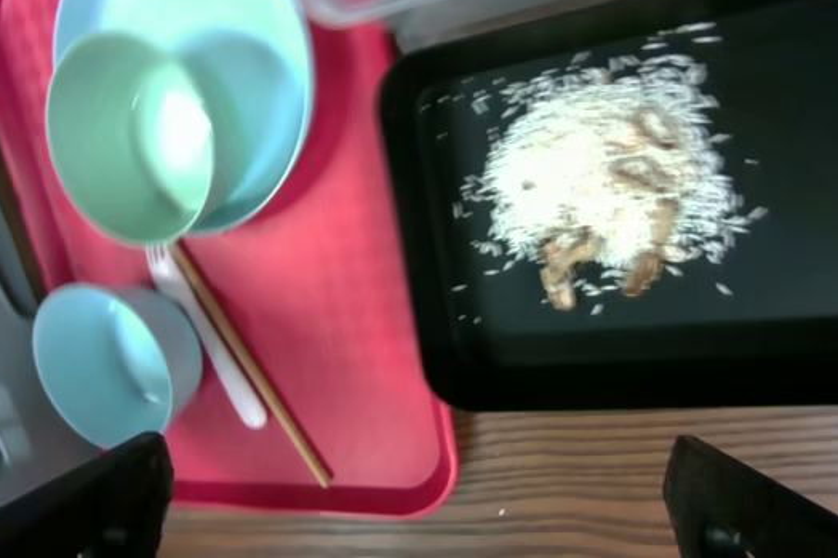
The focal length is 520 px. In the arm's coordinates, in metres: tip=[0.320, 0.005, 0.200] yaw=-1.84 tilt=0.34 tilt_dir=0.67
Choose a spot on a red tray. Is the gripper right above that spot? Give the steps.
Red tray: pixel (303, 271)
Spot straight below the gripper: (521, 251)
Offset right in the image: about -0.138 m
Offset up in the image: about -0.023 m
Image right, in the arm's axes = (cos(yaw), sin(yaw)) = (cos(-1.84), sin(-1.84)) = (-0.266, -0.964)
Image up, in the arm's axes = (-sin(yaw), cos(yaw)) = (0.964, -0.266)
Move = offset right * image right + offset up * image up = -0.138 * (-0.266, -0.964) + (-0.023) * (0.964, -0.266) = (0.015, 0.139) m
New position = tip + move = (0.320, 0.005) + (0.015, 0.139) = (0.335, 0.144) m
Distance to move = sqrt(0.015^2 + 0.139^2) = 0.140 m
Lined up (within 0.02 m)? 0.140 >= 0.02, so no
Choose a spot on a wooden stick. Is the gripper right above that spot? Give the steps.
Wooden stick: pixel (215, 310)
Spot straight below the gripper: (521, 251)
Offset right in the image: about -0.206 m
Offset up in the image: about -0.055 m
Image right, in the arm's axes = (cos(yaw), sin(yaw)) = (cos(-1.84), sin(-1.84)) = (-0.266, -0.964)
Image up, in the arm's axes = (-sin(yaw), cos(yaw)) = (0.964, -0.266)
Move = offset right * image right + offset up * image up = -0.206 * (-0.266, -0.964) + (-0.055) * (0.964, -0.266) = (0.002, 0.213) m
New position = tip + move = (0.320, 0.005) + (0.002, 0.213) = (0.322, 0.218) m
Distance to move = sqrt(0.002^2 + 0.213^2) = 0.213 m
Lined up (within 0.02 m)? 0.213 >= 0.02, so no
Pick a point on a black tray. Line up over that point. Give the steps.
Black tray: pixel (822, 80)
Spot straight below the gripper: (521, 251)
Offset right in the image: about 0.131 m
Offset up in the image: about 0.087 m
Image right, in the arm's axes = (cos(yaw), sin(yaw)) = (cos(-1.84), sin(-1.84)) = (-0.266, -0.964)
Image up, in the arm's axes = (-sin(yaw), cos(yaw)) = (0.964, -0.266)
Move = offset right * image right + offset up * image up = 0.131 * (-0.266, -0.964) + 0.087 * (0.964, -0.266) = (0.049, -0.149) m
New position = tip + move = (0.320, 0.005) + (0.049, -0.149) = (0.369, -0.144) m
Distance to move = sqrt(0.049^2 + (-0.149)^2) = 0.157 m
Lined up to begin with (within 0.02 m)? 0.157 >= 0.02, so no
